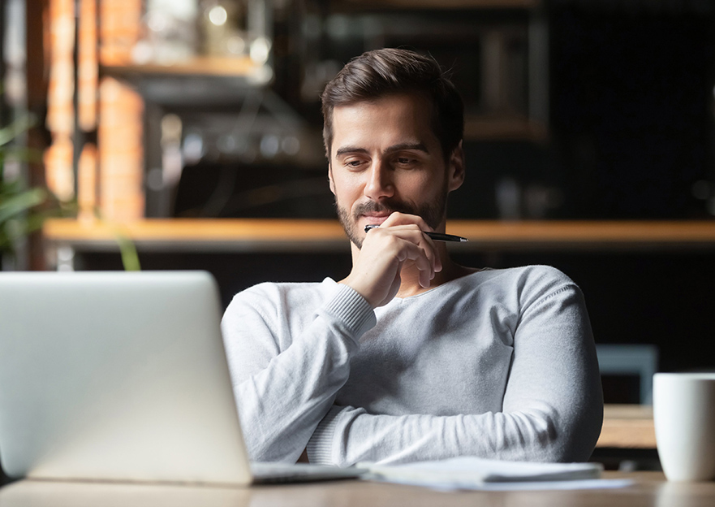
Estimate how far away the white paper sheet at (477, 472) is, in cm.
180.1
